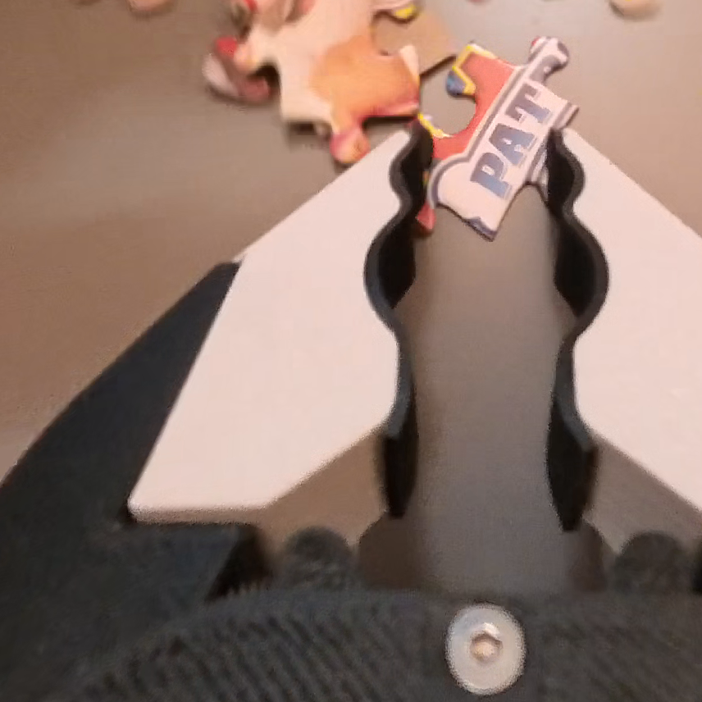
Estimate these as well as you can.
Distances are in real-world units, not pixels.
Question: How far is point 367,502 from point 295,25? Round it.
Answer: About 5 inches apart.

Question: Under 6 inches from the camera, point 367,502? Yes or no?
Answer: yes

Question: If you stretched a string from point 199,377 straight to point 436,322, how long would it be? Round it.
Answer: Roughly 3 inches.

Question: which is deeper point 436,322 or point 32,330
Answer: That's point 32,330.

